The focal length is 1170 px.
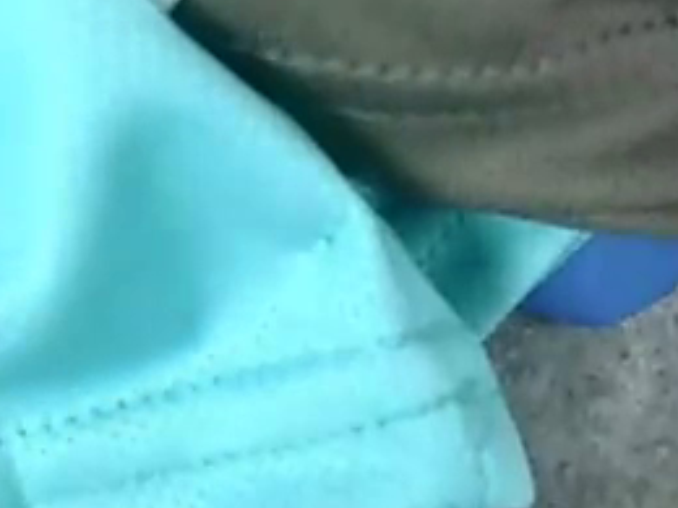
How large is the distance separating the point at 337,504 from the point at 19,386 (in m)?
0.028

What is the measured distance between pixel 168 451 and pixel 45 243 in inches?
0.83

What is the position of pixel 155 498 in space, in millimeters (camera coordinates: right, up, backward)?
(-16, -21, -103)

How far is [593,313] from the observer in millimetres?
128

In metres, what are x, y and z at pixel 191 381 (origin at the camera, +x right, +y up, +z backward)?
(-0.012, -0.011, -0.102)

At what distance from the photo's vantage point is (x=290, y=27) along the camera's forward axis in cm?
9.2

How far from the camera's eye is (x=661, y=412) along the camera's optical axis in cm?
13.2

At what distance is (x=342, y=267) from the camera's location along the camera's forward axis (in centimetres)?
9.7

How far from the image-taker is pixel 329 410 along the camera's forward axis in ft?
0.330

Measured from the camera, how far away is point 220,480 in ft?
0.338

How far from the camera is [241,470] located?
103mm

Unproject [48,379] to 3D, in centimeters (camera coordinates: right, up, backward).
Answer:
(-2.4, -1.1, -10.2)

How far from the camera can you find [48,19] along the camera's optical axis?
0.090m

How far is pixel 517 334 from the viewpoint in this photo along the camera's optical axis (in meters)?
0.135
